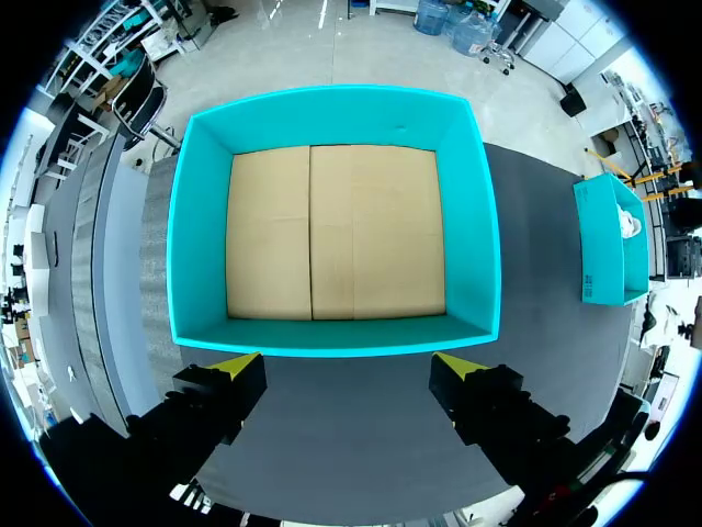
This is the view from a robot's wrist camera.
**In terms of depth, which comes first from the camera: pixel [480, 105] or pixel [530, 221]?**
pixel [530, 221]

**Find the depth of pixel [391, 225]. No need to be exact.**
35 cm

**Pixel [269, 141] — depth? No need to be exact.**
32 cm

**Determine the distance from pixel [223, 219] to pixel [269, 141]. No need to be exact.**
15 cm

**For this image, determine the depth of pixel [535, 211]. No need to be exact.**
35 cm

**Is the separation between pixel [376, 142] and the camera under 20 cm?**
no

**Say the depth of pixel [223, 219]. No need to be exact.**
33 cm

